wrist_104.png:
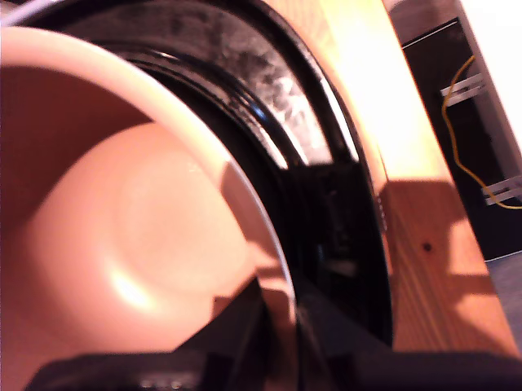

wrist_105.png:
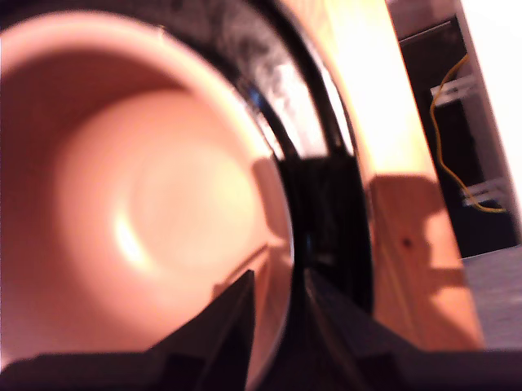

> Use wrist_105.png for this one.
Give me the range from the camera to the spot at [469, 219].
Depth: 89.4 centimeters.
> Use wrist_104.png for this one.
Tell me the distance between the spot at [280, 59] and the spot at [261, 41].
Close to 1.0 centimeters.
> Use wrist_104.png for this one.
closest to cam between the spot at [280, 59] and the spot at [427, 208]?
The closer one is the spot at [280, 59].
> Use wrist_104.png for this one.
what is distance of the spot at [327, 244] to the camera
The camera is 13.7 centimeters from the spot at [327, 244].
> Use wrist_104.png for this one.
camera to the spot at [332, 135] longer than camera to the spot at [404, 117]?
No
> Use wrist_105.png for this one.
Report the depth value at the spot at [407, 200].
29.8 centimeters or so.
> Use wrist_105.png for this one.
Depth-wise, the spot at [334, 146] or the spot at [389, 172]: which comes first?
That would be the spot at [334, 146].
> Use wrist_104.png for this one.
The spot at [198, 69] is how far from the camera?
I'd say 14.3 centimeters.
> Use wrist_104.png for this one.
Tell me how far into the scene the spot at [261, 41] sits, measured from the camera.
I'd say 13.7 centimeters.
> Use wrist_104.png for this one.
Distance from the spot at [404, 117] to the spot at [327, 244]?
The distance is about 19.5 centimeters.
